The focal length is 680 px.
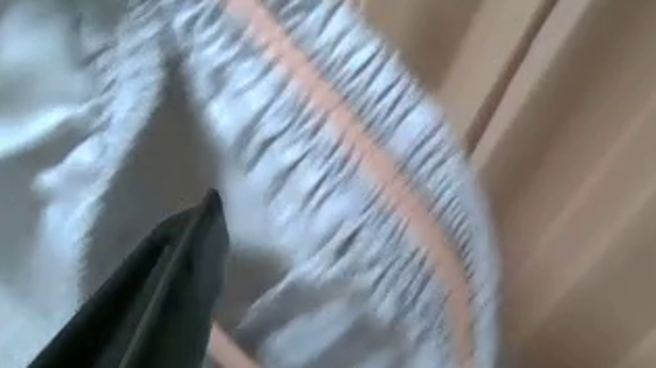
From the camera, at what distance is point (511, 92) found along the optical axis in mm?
682

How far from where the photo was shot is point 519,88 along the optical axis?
2.208 feet

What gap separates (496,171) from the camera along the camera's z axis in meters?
0.734

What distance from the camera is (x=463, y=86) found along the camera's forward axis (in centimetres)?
72.9

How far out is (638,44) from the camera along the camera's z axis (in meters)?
0.561
